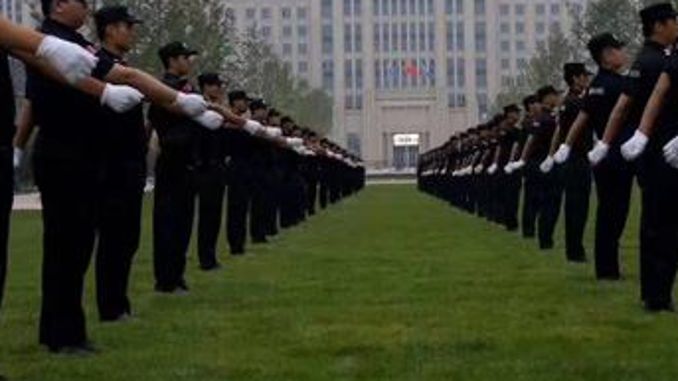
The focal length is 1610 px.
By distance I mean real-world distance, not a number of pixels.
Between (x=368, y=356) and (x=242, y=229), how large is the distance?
461 inches

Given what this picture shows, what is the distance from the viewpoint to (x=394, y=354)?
9.79 meters

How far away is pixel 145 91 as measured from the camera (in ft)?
28.2

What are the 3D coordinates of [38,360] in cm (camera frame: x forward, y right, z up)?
(1009, -185, -105)

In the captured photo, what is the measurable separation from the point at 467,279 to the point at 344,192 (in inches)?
1565

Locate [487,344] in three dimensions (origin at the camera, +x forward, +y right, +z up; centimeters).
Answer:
(1023, 94, -98)

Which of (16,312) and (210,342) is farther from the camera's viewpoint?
(16,312)

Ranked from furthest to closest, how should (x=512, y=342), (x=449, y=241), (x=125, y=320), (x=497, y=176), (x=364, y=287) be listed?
1. (x=497, y=176)
2. (x=449, y=241)
3. (x=364, y=287)
4. (x=125, y=320)
5. (x=512, y=342)

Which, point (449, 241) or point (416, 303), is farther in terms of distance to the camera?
point (449, 241)

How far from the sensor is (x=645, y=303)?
39.9 feet

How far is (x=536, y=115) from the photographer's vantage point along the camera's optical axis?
22821 mm

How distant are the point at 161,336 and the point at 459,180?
3038 centimetres

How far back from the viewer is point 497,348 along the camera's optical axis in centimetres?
1003

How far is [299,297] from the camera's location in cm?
1421

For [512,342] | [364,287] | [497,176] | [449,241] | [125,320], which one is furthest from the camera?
[497,176]

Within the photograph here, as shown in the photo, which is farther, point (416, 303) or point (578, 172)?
point (578, 172)

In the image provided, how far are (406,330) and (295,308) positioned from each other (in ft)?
6.87

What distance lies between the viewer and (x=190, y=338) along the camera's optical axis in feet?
36.4

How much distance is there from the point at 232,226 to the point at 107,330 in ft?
31.7

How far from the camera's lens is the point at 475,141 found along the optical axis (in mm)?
37238

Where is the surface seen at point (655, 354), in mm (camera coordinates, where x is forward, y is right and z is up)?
(9471, 1876, -975)

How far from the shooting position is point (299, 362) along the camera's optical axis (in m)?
9.56

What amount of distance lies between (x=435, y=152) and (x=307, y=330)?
52.1m
